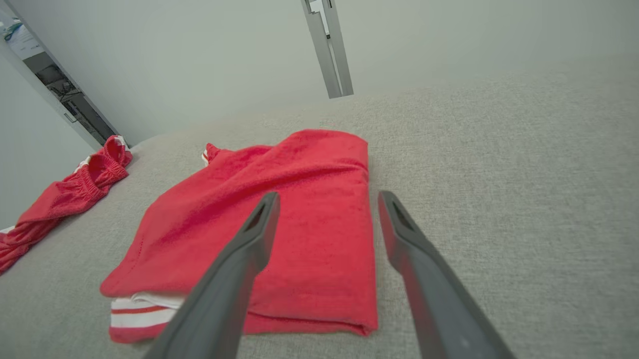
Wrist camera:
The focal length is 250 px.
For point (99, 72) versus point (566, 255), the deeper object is point (99, 72).
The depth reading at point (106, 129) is 105.1 centimetres.
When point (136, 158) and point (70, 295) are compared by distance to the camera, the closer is point (70, 295).
